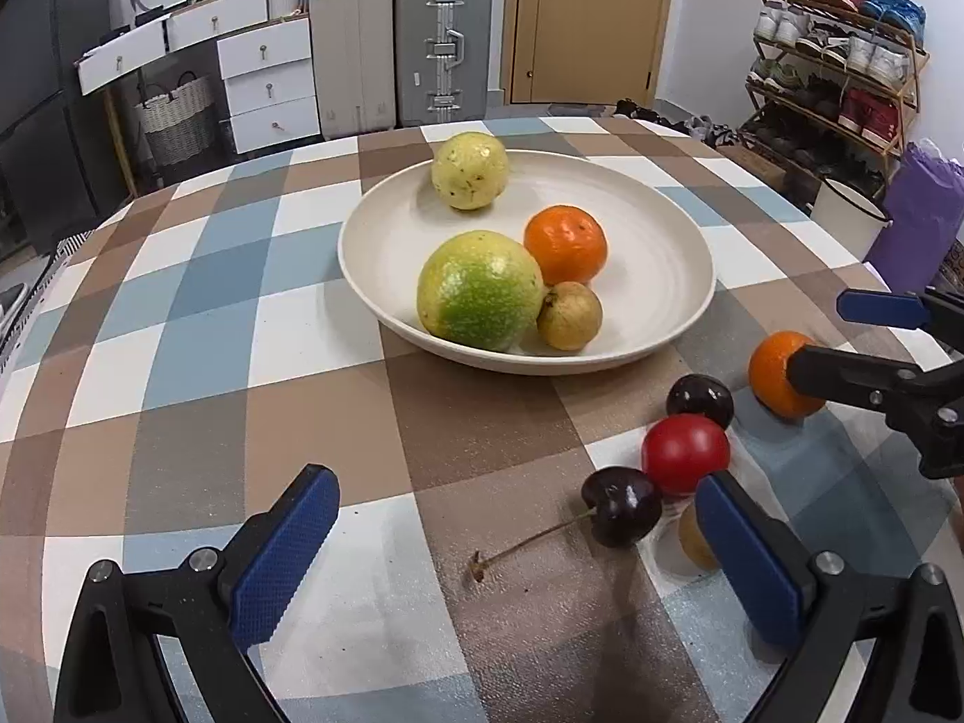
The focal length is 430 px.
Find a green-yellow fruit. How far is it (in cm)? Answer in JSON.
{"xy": [480, 290], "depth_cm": 17.8}
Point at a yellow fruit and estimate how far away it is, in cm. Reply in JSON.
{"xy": [469, 171], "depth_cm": 27.3}
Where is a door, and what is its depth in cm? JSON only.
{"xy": [584, 1], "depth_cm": 176.7}
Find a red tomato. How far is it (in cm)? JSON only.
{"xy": [685, 453], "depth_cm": 15.4}
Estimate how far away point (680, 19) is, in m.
1.914
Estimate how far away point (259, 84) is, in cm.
125.6
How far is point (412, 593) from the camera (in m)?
0.136
